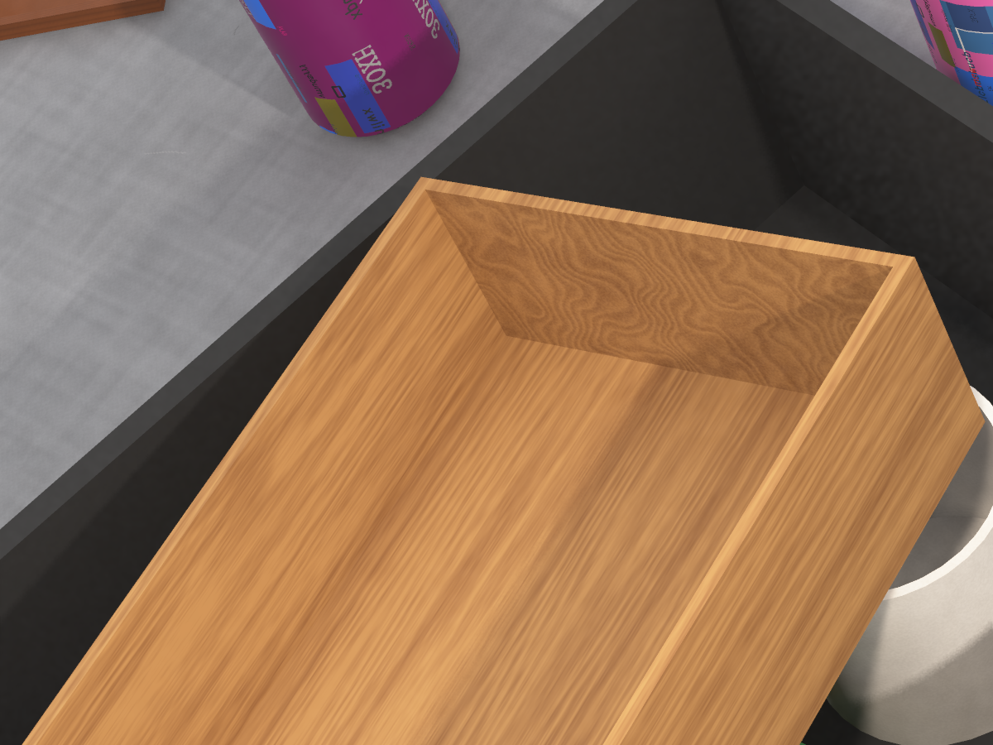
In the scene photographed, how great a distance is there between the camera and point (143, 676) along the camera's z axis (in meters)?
0.955

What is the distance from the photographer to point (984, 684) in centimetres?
99.0

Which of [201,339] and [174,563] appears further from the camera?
[201,339]

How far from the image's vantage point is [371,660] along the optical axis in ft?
3.252

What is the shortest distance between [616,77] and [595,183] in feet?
0.121

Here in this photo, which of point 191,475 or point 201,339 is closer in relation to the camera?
point 191,475

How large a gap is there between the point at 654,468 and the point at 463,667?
80 mm

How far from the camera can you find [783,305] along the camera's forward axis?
38.08 inches

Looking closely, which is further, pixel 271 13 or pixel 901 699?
pixel 271 13

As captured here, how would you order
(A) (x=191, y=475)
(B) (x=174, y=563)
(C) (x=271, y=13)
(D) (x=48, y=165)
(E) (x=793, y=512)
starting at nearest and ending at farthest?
(E) (x=793, y=512) < (B) (x=174, y=563) < (A) (x=191, y=475) < (C) (x=271, y=13) < (D) (x=48, y=165)

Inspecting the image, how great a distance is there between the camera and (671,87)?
109.0 centimetres

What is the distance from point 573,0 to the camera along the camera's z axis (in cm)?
124.4

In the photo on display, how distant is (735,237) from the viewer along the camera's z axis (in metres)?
0.955

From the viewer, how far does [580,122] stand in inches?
42.23

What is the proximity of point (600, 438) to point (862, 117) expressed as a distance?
0.130 m

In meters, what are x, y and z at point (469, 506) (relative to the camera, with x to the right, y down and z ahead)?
(-0.008, 0.039, 1.018)

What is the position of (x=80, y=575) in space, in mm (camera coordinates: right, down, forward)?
(-123, 60, 1041)

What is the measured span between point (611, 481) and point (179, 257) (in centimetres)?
28.4

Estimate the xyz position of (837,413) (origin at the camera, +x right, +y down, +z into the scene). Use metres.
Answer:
(0.088, 0.011, 0.905)

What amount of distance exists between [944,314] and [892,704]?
0.513 feet

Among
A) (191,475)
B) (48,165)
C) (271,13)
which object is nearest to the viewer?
(191,475)

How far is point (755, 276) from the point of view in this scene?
96.3cm

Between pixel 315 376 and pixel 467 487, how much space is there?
0.062 metres
